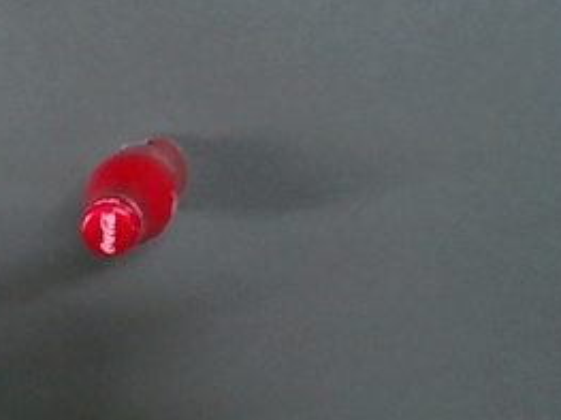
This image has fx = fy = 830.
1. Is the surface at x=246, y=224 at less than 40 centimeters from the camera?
no
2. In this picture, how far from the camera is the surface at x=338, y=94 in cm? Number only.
57.2
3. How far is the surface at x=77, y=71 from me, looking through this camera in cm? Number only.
55.6
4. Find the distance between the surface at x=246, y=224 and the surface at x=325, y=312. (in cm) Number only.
8.7
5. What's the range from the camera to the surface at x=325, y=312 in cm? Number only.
60.1
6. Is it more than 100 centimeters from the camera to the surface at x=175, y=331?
no
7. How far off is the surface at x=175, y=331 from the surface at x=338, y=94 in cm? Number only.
20.4
